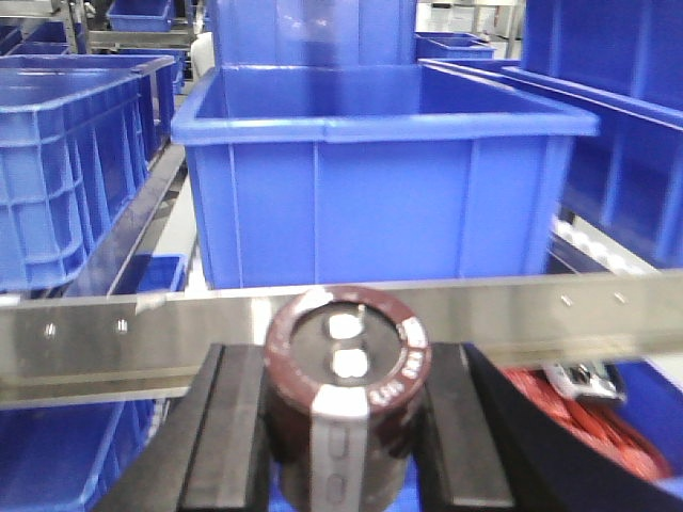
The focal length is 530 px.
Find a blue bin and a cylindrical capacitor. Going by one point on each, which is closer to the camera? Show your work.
Blue bin: pixel (331, 178), depth: about 43.9 cm
Cylindrical capacitor: pixel (349, 354), depth: about 9.0 cm
Comparison: 9.0 < 43.9
Closer: cylindrical capacitor
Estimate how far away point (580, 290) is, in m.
0.510
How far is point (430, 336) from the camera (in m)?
0.473
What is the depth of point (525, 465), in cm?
7.4
